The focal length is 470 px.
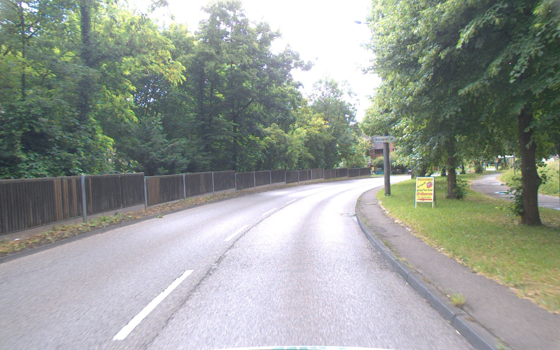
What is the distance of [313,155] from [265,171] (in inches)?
669

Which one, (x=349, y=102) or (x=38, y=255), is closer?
(x=38, y=255)

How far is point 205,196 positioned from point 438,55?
584 inches

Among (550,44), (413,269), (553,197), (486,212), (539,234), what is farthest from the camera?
(553,197)

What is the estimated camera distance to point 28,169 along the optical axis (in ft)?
36.8

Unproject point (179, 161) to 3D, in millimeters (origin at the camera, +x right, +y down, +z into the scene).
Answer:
(-4870, -481, 21885)

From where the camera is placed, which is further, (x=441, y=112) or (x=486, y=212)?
(x=486, y=212)

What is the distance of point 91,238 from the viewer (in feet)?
35.2

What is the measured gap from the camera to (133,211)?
14.8 m

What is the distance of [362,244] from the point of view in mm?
10379

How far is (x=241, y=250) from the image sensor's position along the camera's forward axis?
9.21 m

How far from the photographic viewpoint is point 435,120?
11.1 meters

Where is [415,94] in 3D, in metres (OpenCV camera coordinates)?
(2.80, -1.59, 10.05)

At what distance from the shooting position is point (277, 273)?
724 centimetres

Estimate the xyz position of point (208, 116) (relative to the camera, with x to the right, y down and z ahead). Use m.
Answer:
(-4.73, -3.30, 29.08)

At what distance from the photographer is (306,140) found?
4772cm

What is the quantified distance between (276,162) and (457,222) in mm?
31530

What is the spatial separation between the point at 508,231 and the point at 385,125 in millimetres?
12666

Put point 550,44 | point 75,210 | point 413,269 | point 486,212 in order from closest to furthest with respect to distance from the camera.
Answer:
point 413,269 < point 550,44 < point 75,210 < point 486,212

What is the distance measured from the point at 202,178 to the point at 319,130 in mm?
29542

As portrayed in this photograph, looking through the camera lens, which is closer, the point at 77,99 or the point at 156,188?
the point at 77,99

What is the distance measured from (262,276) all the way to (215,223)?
7.08 metres

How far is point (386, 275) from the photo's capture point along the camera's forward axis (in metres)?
7.24
